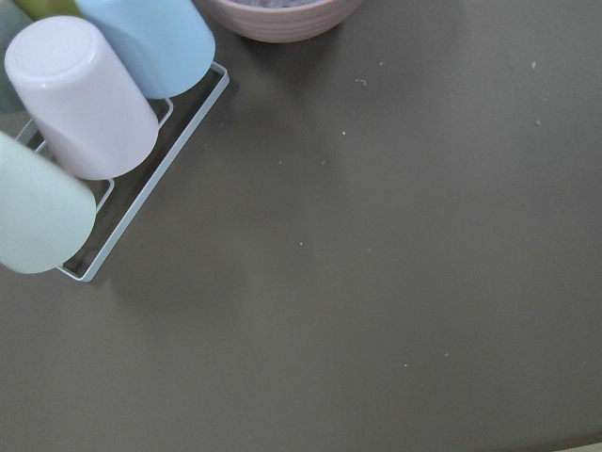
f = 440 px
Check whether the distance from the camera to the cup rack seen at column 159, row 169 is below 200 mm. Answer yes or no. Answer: No.
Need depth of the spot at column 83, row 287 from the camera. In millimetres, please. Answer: 376
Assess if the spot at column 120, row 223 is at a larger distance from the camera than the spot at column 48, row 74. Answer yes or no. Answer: Yes.
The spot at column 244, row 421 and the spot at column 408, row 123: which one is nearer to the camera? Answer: spot at column 244, row 421
